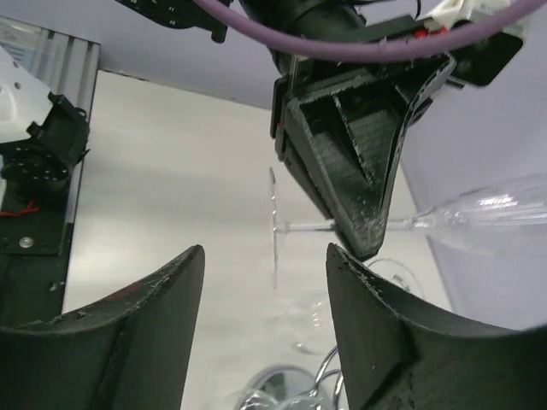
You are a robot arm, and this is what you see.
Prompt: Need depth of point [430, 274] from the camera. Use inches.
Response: 28.2 in

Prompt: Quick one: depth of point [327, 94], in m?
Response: 0.168 m

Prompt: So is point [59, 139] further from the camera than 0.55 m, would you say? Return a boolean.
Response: false

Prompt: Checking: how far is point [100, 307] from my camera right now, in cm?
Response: 8.1 cm

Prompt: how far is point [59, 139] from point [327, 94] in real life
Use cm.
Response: 31.7 cm

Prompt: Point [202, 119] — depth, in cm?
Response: 63.5 cm

